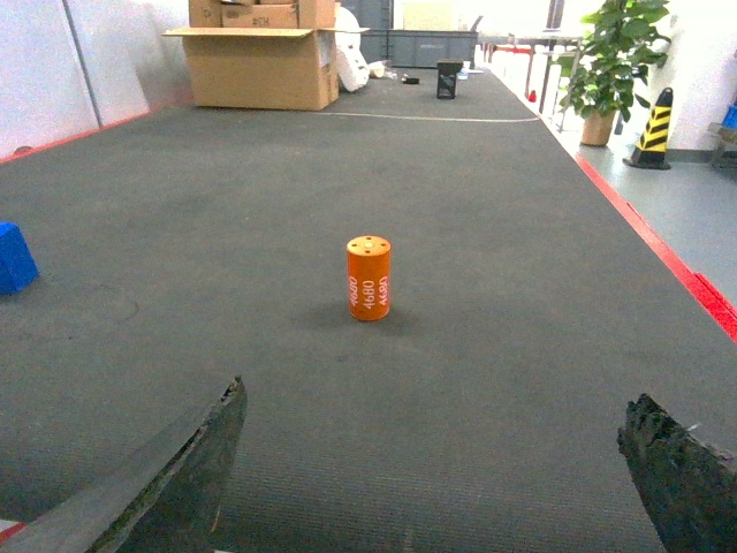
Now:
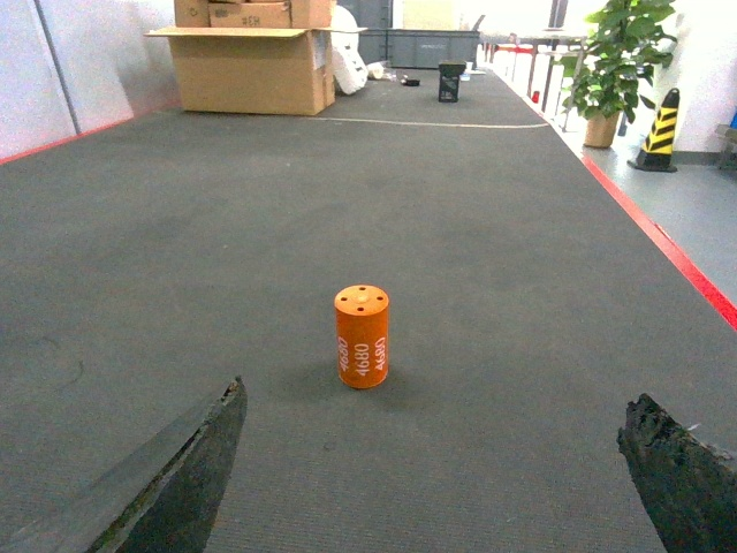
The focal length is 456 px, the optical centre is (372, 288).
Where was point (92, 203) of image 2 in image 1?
[124, 184]
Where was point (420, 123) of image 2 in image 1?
[419, 118]
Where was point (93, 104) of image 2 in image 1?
[114, 99]
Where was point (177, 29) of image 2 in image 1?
[191, 29]
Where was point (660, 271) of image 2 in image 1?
[626, 239]
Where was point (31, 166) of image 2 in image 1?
[63, 154]
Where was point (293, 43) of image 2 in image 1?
[299, 42]
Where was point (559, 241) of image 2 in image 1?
[540, 215]
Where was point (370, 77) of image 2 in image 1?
[371, 76]
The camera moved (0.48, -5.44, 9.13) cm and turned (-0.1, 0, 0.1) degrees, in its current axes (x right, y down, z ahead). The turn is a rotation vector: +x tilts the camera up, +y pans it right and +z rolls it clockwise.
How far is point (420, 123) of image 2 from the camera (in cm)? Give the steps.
Same point in image 1: (419, 118)
Lens distortion: small
Corrected for the turn = (419, 118) rotated by (0.1, 0, -0.1) degrees = (419, 117)
Parallax in y = 117 - 123 = -6 px, too small to triangulate
Depth: about 137.5 cm
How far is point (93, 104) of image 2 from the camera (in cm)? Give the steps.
Same point in image 1: (114, 99)
Lens distortion: small
Corrected for the turn = (114, 99) rotated by (0.1, 0, -0.1) degrees = (113, 99)
Parallax in x = 113 - 93 = 20 px
Pixels from centre = 113 - 372 = -259 px
Depth = (focal length * move right - pixels from centre * move ahead) / parallax = (456 * 0.48 - (-259) * 9.13) / 20 = (218.88 - (-2364.67)) / 20 = 2583.55 / 20 = 129.2 cm
